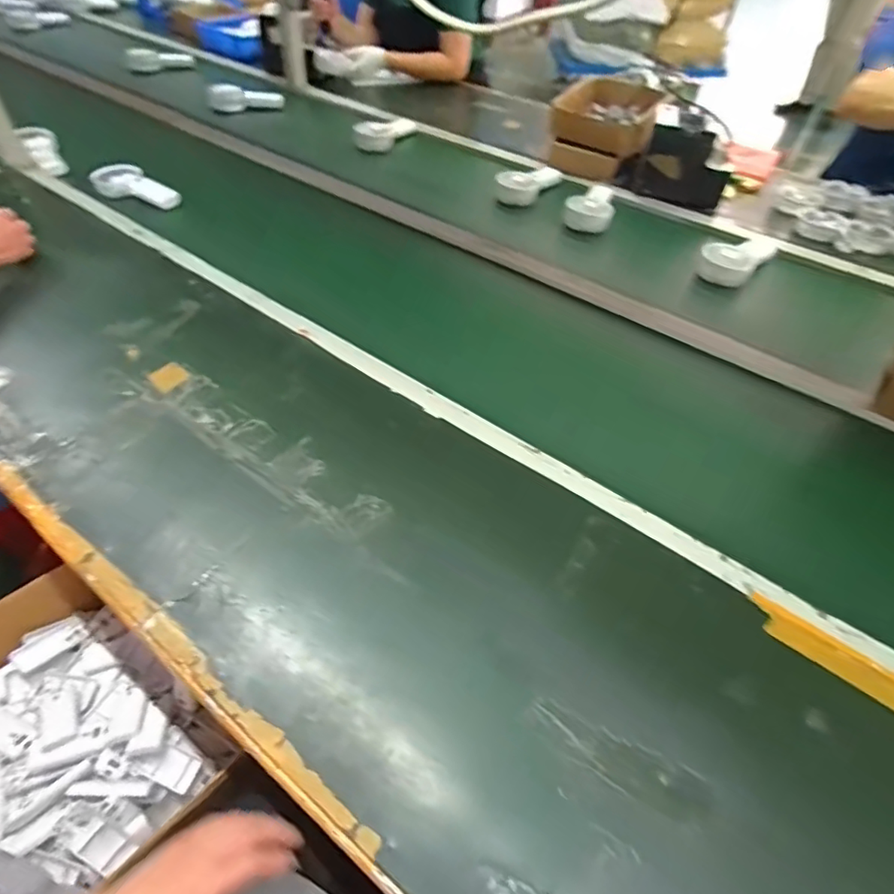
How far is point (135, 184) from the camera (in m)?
1.073
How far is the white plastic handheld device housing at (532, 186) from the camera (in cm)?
120.0
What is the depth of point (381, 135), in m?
1.291
